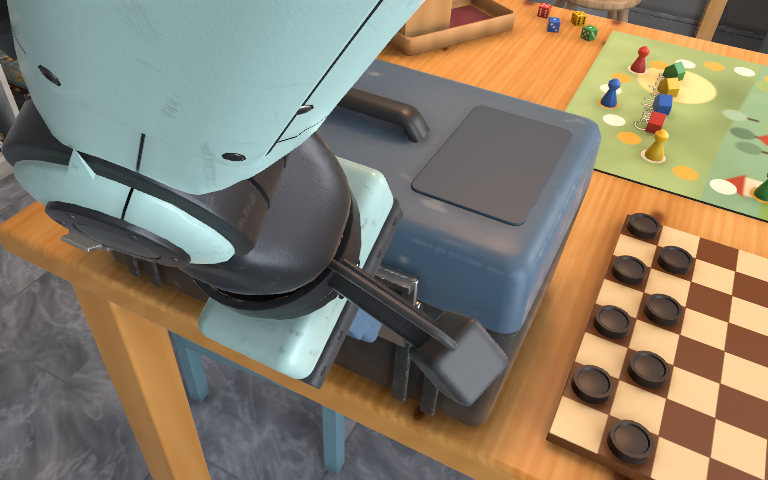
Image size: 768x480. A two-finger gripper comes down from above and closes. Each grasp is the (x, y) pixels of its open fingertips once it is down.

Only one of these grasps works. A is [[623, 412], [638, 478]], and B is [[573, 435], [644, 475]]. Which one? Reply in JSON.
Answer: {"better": "A", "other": "slips"}

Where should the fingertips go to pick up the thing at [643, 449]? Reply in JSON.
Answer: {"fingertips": [[595, 423], [664, 466]]}

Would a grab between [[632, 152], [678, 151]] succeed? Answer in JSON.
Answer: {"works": true}

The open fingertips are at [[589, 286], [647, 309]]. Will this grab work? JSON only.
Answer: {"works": false, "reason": "misses"}

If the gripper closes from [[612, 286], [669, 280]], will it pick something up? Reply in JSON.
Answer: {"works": false, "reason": "slips"}

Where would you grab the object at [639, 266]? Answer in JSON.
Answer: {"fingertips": [[601, 261], [656, 283]]}

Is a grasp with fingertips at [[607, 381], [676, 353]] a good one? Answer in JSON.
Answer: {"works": false, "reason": "blocked"}

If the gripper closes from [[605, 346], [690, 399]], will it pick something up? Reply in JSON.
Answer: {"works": true}

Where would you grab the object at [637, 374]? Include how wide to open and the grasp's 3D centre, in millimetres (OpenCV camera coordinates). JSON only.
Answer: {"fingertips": [[615, 355], [678, 388]], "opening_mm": 54, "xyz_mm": [217, 109, 522]}

